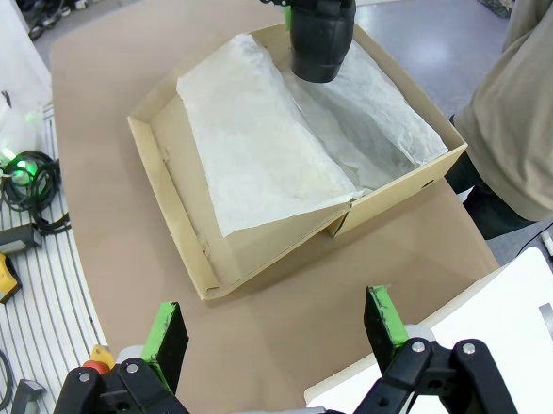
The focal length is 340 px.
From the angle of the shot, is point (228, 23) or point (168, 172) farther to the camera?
point (228, 23)

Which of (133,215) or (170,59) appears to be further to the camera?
(170,59)

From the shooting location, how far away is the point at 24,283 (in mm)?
964

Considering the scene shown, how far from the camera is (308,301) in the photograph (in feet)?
1.836

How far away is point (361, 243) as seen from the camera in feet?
1.912

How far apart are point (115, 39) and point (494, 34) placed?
2282mm

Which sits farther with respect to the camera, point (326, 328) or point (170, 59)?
point (170, 59)

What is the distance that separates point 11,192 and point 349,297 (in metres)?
1.231

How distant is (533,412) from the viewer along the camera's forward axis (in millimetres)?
303

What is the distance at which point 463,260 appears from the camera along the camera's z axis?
542 mm

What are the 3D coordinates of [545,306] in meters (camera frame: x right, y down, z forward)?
(0.362, 0.131, 0.345)

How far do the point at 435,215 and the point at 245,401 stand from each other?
0.465m

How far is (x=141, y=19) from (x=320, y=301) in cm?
106.2

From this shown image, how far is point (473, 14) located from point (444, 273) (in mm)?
2316

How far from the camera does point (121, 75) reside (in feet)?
2.884

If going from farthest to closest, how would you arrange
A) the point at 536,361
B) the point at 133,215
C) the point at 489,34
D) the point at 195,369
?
the point at 489,34
the point at 133,215
the point at 195,369
the point at 536,361

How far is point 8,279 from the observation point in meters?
0.900

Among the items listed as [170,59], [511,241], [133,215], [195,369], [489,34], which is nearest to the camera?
[195,369]

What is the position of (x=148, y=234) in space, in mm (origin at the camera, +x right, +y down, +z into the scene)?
(-258, 55, 658)

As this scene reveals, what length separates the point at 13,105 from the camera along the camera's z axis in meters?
1.033

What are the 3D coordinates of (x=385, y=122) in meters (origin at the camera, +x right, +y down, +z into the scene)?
(0.181, -0.140, 0.540)

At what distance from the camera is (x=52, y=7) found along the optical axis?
2.151 meters

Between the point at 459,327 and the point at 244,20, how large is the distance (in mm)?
925
